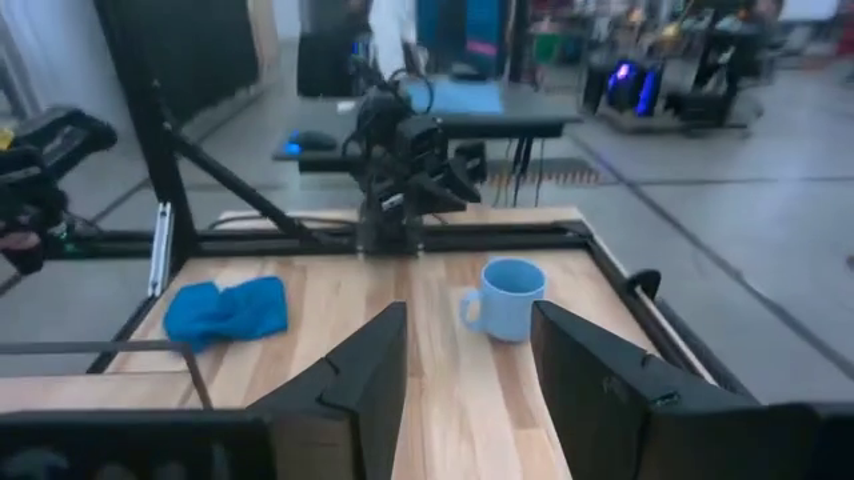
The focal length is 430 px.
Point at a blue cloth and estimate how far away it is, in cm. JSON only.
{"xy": [230, 310], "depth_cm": 60.0}
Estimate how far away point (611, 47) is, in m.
5.05
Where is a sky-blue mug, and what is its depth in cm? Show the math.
Position in the image: (506, 300)
Edges: (488, 335), (518, 258)
Span in pixels = sqrt((518 - 488)^2 + (335 - 258)^2) = 83 px
Physical span ≈ 11.6 cm
Distance from the camera = focal length * physical span / span in pixels = 430 * 11.6 / 83 = 60.1 cm
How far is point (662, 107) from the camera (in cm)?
462.5
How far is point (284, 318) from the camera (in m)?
0.62
